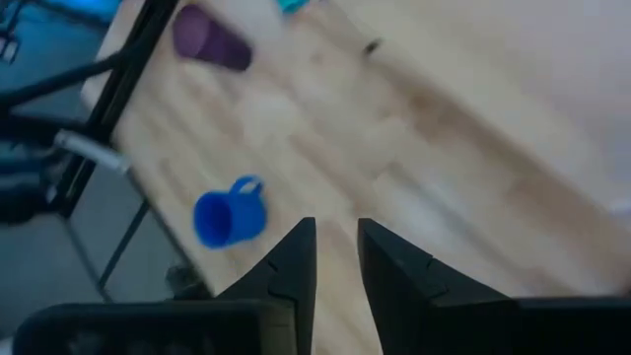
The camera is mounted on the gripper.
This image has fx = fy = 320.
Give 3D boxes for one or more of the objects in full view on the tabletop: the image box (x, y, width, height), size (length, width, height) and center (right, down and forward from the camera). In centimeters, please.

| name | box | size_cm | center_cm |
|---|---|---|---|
| blue mug | [193, 176, 73, 72] | [10.5, 8.9, 9.4] | [-13.4, 5.4, 52.1] |

